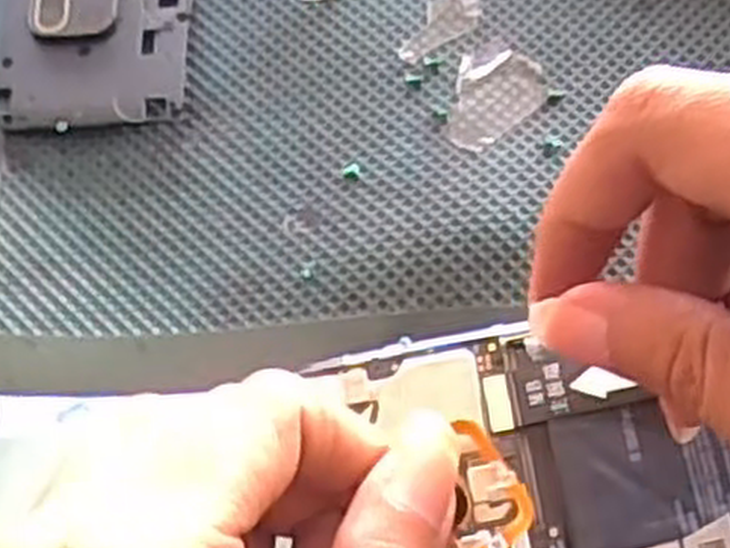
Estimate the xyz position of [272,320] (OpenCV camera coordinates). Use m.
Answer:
(-0.020, 0.011, 0.252)

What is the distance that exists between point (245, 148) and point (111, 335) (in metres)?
0.054

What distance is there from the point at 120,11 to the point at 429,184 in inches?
3.60

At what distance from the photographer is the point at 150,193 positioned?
10.65 inches

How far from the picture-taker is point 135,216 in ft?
0.881

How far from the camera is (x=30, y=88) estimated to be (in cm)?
28.2

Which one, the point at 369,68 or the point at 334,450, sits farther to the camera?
the point at 369,68

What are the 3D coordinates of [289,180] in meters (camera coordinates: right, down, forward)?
(-0.017, -0.021, 0.265)

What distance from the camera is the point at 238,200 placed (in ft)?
0.873

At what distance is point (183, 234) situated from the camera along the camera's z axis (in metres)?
0.265

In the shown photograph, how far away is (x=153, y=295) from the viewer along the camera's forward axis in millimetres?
260

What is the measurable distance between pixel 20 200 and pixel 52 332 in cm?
3.5

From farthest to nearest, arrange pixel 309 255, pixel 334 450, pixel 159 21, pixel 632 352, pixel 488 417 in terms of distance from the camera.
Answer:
pixel 159 21 > pixel 309 255 > pixel 488 417 > pixel 334 450 > pixel 632 352

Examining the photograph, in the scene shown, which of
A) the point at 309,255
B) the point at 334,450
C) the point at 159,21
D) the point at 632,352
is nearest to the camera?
the point at 632,352

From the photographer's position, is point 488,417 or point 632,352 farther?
point 488,417

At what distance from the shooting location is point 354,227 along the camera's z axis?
0.256 meters

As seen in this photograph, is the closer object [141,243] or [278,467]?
[278,467]

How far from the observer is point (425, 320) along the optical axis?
0.241 m

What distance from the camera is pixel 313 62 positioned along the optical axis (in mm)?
276

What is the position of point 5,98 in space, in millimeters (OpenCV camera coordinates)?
(-84, -41, 281)

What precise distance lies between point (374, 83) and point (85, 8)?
0.074 meters

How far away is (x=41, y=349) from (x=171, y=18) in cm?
8.9

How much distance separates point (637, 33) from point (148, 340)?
0.135m
